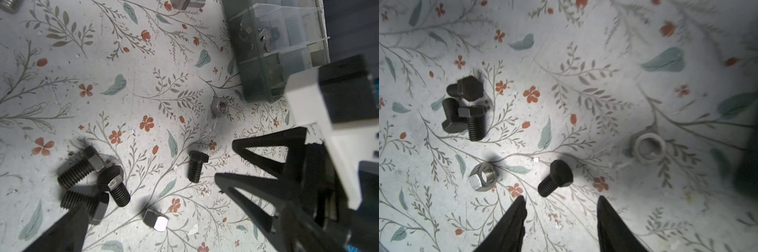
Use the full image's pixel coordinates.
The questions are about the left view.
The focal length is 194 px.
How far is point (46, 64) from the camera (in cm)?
16.1
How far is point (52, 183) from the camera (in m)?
0.157
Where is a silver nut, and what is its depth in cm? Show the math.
Position in the image: (156, 219)
Endpoints: (144, 214), (167, 226)
Span in pixels = sqrt((167 - 144)^2 + (226 - 214)^2) = 26 px
Real span ≈ 2.5 cm
Depth = focal length * real span / span in pixels = 194 * 2.5 / 26 = 18.7 cm
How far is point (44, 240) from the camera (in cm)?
7.0
